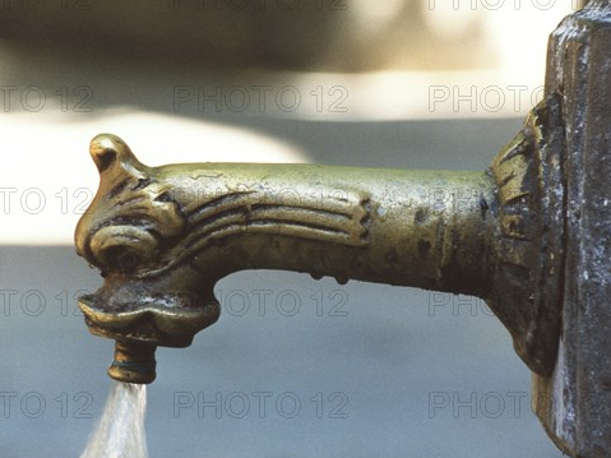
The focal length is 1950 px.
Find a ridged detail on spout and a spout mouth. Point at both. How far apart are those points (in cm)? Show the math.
Ridged detail on spout: pixel (531, 237), depth ~ 70.1 cm
Spout mouth: pixel (149, 320), depth ~ 72.4 cm
Offset in the image plane ~ 14.2 cm
Depth offset = 72.4 - 70.1 = 2.3 cm
Total distance = sqrt(offset in the image plane**2 + depth offset**2) = sqrt(14.2**2 + 2.3**2) = 14.4 cm
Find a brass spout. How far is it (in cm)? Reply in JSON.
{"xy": [316, 240], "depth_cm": 71.6}
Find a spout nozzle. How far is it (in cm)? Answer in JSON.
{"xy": [133, 362], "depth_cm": 74.1}
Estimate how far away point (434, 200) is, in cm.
71.0
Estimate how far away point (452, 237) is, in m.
0.710
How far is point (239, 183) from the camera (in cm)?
71.9
